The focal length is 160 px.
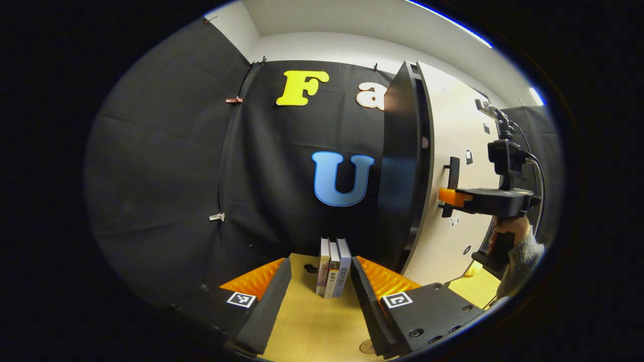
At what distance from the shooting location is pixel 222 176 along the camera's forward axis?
0.749 m

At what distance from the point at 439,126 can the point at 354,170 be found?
1.728 ft

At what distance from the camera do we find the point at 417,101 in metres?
0.315

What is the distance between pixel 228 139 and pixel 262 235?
0.634 m

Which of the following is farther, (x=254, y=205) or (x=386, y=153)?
(x=254, y=205)

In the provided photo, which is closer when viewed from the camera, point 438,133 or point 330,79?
point 438,133

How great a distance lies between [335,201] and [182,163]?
750mm

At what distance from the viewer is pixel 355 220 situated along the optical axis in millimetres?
812

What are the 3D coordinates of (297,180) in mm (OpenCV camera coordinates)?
(-113, -14, 804)

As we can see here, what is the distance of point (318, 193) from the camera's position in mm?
802

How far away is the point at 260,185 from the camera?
0.798m

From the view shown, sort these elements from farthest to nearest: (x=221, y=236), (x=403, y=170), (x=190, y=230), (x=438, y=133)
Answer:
(x=221, y=236), (x=190, y=230), (x=403, y=170), (x=438, y=133)

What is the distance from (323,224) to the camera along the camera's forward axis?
2.677 feet

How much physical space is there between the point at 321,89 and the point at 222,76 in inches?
23.07

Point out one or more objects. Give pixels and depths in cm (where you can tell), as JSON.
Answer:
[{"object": "cabinet", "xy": [402, 171], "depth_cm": 42.2}, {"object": "wooden table", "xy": [312, 332]}, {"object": "round coaster", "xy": [366, 347]}, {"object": "handle", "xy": [453, 168]}]

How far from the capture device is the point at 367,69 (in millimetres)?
784

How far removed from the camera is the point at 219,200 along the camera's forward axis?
2.429 ft

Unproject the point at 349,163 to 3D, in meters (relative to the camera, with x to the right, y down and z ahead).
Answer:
(0.149, -0.112, 0.797)
